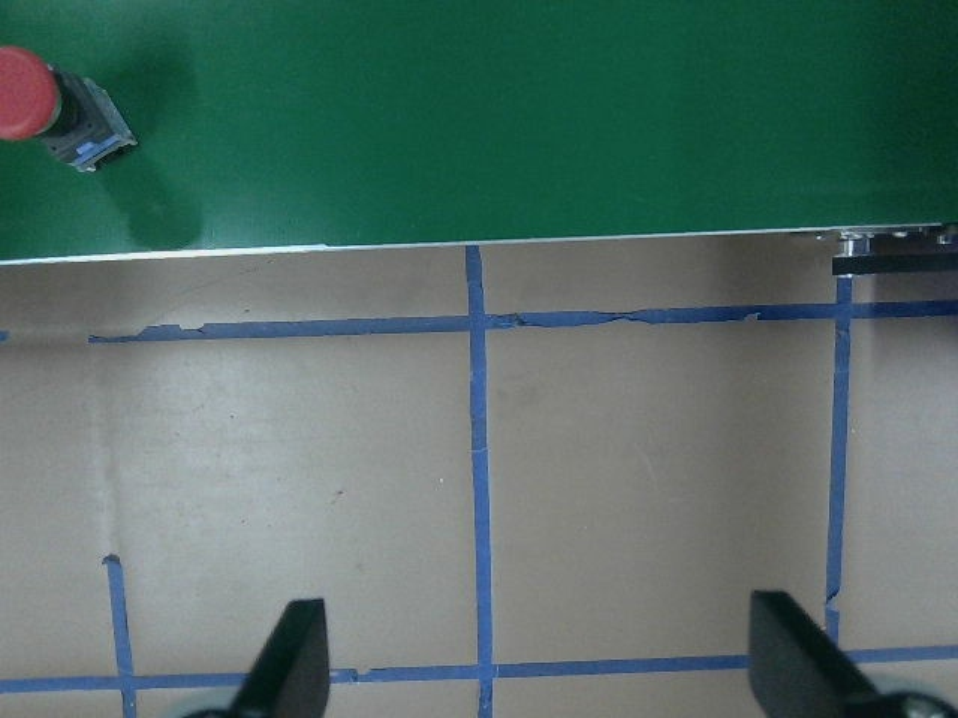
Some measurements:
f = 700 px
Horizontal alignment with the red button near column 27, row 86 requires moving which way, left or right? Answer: left
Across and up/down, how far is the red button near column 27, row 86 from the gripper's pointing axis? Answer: left by 20.3 cm, then up by 15.7 cm
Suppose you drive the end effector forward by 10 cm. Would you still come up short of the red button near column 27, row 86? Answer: yes
